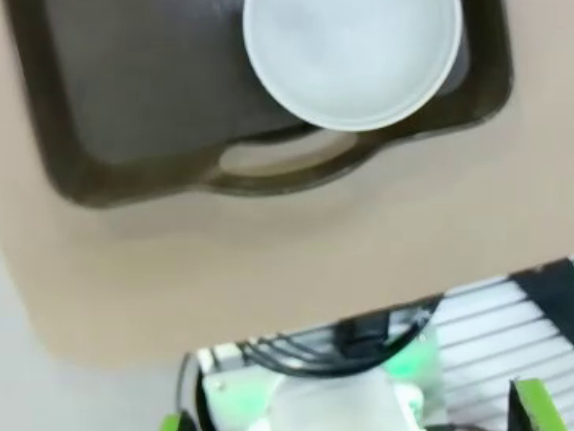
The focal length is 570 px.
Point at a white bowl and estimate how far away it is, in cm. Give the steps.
Position in the image: (350, 3)
Edge pixels: (243, 21), (461, 21)
Apparent span = 461 − 243 = 218 px
True span ≈ 12.3 cm
Depth = focal length × true span ÷ apparent span = 570 × 12.3 ÷ 218 = 32.2 cm
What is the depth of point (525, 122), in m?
0.398
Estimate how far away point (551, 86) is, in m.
0.393
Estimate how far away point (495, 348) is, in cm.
61.9
